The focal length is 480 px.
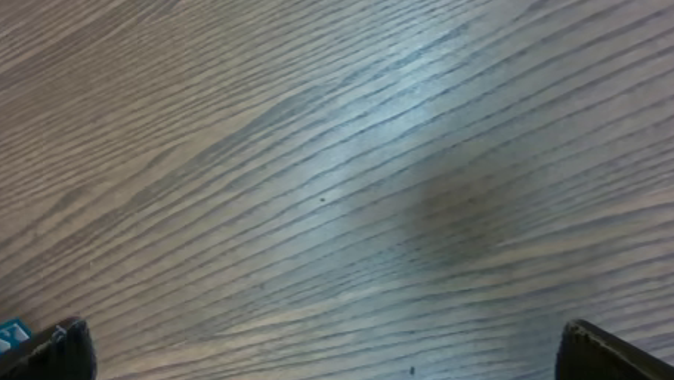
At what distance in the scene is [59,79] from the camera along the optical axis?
0.31m

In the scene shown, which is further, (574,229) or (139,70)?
(139,70)

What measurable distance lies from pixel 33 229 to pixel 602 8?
372 mm

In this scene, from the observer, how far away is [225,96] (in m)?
0.29

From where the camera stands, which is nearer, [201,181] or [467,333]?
[467,333]

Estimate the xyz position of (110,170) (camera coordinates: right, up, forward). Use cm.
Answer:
(-14.7, 1.3, 30.6)

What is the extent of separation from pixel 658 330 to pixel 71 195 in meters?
0.35

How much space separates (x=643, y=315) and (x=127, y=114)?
1.040ft

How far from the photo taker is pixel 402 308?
0.28m

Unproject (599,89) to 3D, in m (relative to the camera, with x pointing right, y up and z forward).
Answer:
(0.136, 0.052, 0.249)

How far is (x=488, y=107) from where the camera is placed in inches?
10.19

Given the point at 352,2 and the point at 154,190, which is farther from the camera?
the point at 154,190

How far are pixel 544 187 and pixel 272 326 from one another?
176 mm

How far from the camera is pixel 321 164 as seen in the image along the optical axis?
0.28 m

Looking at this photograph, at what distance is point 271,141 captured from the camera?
0.28 metres

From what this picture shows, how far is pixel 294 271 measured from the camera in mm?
289

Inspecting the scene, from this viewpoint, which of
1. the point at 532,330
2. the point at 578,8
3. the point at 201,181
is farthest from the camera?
the point at 201,181

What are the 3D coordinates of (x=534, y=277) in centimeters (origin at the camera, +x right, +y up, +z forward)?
(10.6, -4.7, 26.3)

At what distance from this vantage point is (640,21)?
0.791 ft

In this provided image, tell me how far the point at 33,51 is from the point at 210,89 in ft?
0.43

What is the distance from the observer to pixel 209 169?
29.2 centimetres

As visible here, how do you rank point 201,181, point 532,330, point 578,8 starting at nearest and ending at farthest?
point 578,8, point 532,330, point 201,181

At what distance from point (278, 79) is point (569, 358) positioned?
0.735ft
